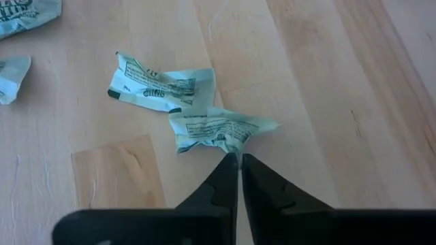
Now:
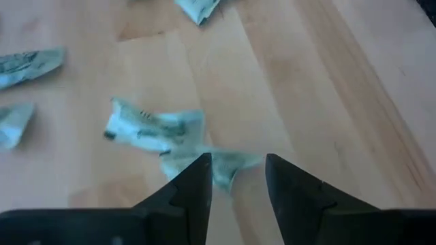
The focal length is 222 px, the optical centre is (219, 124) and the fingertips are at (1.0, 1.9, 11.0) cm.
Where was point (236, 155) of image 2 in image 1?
[248, 121]
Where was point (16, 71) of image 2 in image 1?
[8, 20]
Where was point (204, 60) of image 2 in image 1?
[215, 17]
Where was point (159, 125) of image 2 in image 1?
[167, 84]
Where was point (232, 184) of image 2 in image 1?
[245, 148]
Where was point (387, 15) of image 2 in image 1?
out of view
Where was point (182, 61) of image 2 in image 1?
[191, 17]
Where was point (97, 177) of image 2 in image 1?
[102, 136]
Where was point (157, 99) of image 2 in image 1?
[164, 57]
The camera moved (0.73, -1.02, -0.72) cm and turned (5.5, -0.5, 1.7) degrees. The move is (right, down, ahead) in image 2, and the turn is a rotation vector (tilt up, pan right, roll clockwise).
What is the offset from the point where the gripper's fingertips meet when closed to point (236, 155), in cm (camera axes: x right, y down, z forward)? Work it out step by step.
In image 1: (248, 121)
Lens distortion: small
Without the rotation = (248, 121) rotated by (-5.5, 0.5, -1.7) degrees = (250, 141)
Parallax in x = 250 - 236 = 14 px
Pixels from centre = 250 - 219 = 31 px
Depth = (focal length × move right - pixels from centre × move ahead) / parallax = (222 × 0.73 - 31 × (-0.72)) / 14 = (162.06 - (-22.32)) / 14 = 184.38 / 14 = 13.2 cm
Right of the camera = (x - centre x) × depth / focal length = (236 - 219) × 13.2 / 222 = 1.0 cm
Down from the camera = (y - centre y) × depth / focal length = (155 - 124) × 13.2 / 222 = 1.8 cm
From the fingertips = (right, down, depth) - fingertips = (1.0, 1.8, 13.2) - (1.0, 1.9, 11.0) = (0.0, -0.1, 2.2) cm
Is that point where the fingertips would close? no
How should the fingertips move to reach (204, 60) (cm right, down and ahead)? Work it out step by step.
In image 1: (215, 17)
Lens distortion: small
Without the rotation = (215, 17) rotated by (-5.5, 0.5, -1.7) degrees = (214, 42)
Parallax in y = 42 - 60 = -18 px
Pixels from centre = 42 - 124 = -82 px
Depth = (focal length × move down - pixels from centre × move ahead) / parallax = (222 × (-1.02) - (-82) × (-0.72)) / (-18) = (-226.44 - 59.04) / (-18) = -285.48 / (-18) = 15.9 cm
Right of the camera = (x - centre x) × depth / focal length = (204 - 219) × 15.9 / 222 = -1.1 cm
Down from the camera = (y - centre y) × depth / focal length = (60 - 124) × 15.9 / 222 = -4.6 cm
From the fingertips = (right, down, depth) - fingertips = (-1.1, -4.6, 15.9) - (1.0, 1.9, 11.0) = (-2.1, -6.5, 4.9) cm
Is that point where the fingertips would close? no
